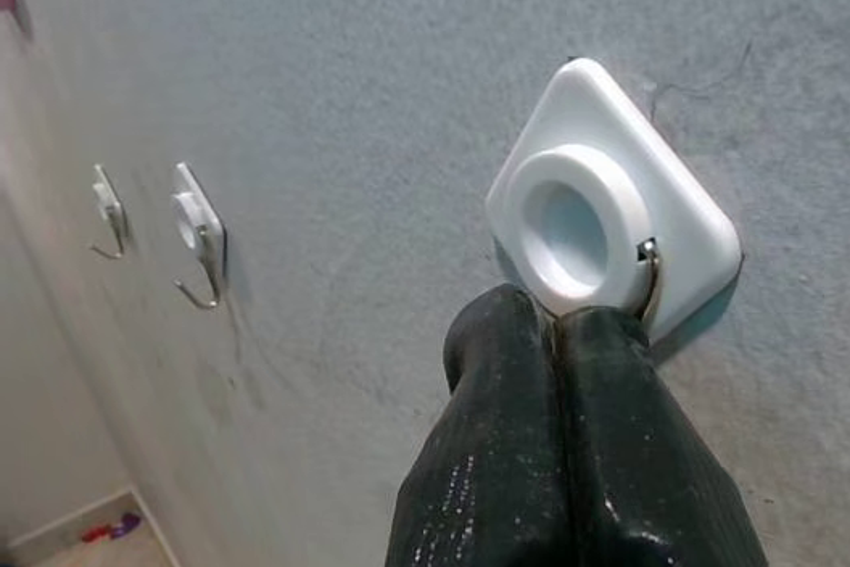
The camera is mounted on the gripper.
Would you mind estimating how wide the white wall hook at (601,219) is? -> 4.8cm
